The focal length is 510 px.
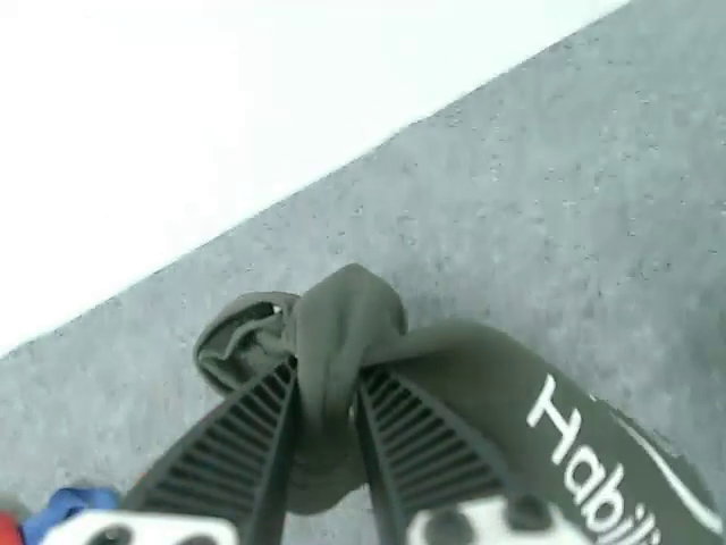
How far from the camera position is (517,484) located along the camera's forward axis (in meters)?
0.082

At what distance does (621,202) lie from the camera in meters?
0.443

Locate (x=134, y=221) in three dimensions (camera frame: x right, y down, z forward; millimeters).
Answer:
(-200, -45, 453)

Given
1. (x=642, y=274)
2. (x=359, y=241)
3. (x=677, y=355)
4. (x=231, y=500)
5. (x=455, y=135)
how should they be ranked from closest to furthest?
1. (x=231, y=500)
2. (x=677, y=355)
3. (x=642, y=274)
4. (x=359, y=241)
5. (x=455, y=135)

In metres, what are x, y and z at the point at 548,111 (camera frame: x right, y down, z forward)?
(0.190, -0.164, 0.522)

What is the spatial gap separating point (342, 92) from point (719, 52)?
15.56 inches

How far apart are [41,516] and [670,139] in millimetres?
602

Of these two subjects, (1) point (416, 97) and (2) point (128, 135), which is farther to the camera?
(1) point (416, 97)

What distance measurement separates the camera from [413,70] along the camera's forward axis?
534 millimetres

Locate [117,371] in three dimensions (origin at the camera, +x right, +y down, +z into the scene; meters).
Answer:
(-0.204, 0.082, 0.430)

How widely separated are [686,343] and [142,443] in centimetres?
40.6

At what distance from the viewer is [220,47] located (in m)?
0.407

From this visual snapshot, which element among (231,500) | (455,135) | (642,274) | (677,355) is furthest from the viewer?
(455,135)

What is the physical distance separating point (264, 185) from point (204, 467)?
1.470ft

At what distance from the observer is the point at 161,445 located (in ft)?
1.273

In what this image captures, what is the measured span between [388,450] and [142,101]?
1.269 ft

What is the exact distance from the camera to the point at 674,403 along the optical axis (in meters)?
0.344

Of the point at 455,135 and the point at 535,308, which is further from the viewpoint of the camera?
the point at 455,135

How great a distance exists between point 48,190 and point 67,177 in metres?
0.017

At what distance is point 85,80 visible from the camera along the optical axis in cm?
36.6

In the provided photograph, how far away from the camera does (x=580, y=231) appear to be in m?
0.433

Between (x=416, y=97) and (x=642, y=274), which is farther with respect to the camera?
(x=416, y=97)

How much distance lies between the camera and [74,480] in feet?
1.253
